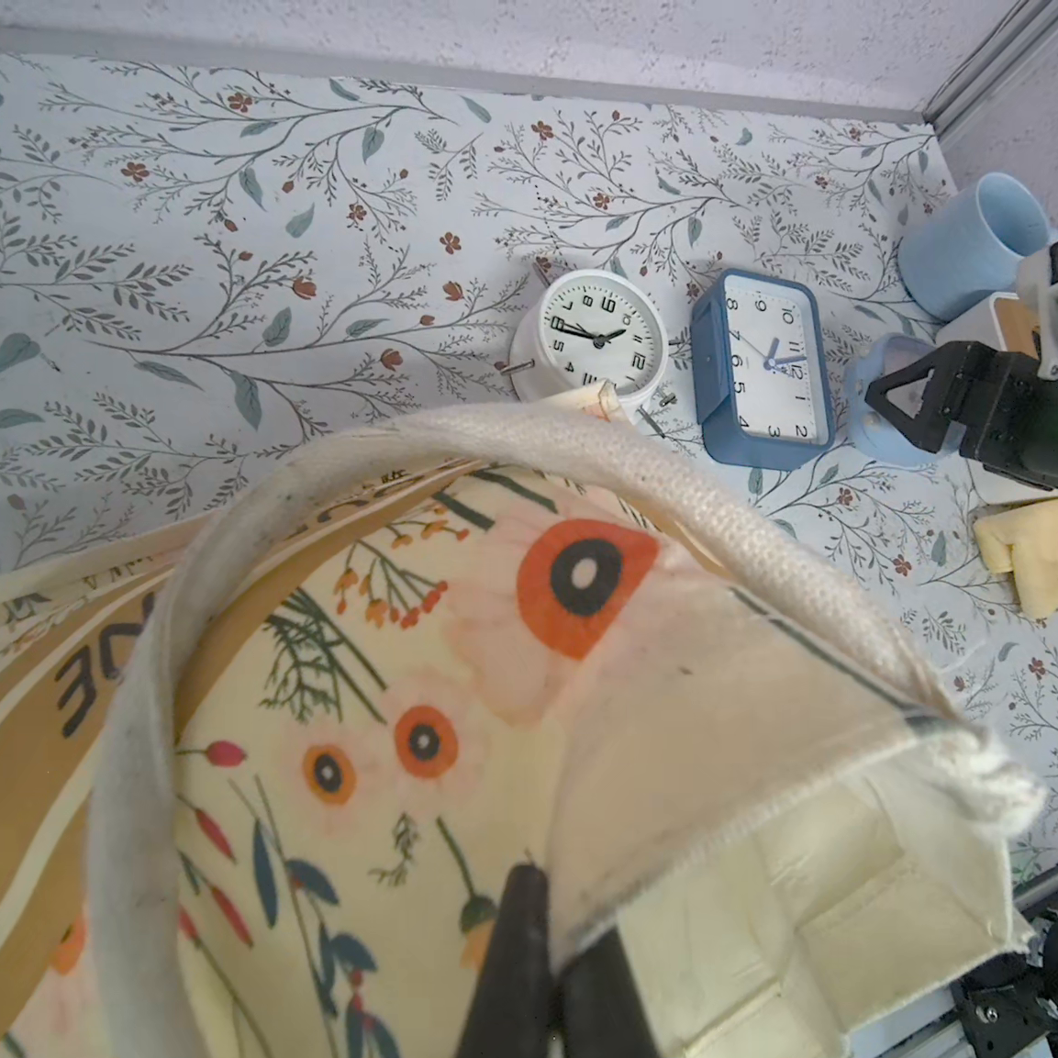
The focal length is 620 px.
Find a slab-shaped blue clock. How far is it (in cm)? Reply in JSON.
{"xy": [754, 318], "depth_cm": 49.6}
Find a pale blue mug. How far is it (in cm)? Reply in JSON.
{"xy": [963, 254], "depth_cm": 56.0}
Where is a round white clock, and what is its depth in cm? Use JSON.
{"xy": [589, 338], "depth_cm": 42.4}
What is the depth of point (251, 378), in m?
0.394
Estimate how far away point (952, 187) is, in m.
0.669
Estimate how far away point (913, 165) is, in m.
0.650
